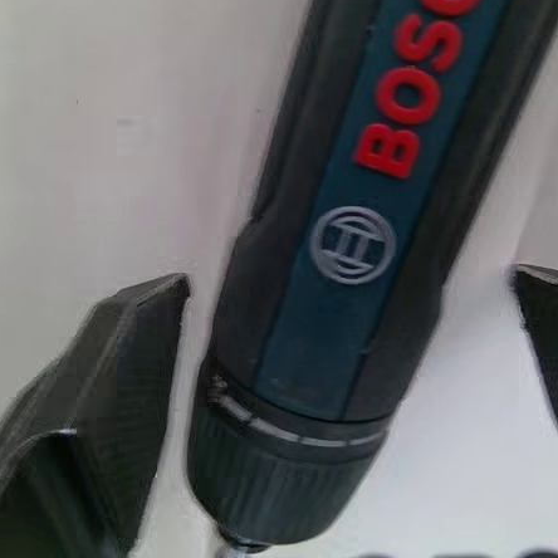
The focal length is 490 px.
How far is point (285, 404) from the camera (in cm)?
8.2
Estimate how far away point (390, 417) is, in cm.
9.2
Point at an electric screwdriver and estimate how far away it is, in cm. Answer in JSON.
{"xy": [422, 48], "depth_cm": 6.5}
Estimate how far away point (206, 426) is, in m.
0.09
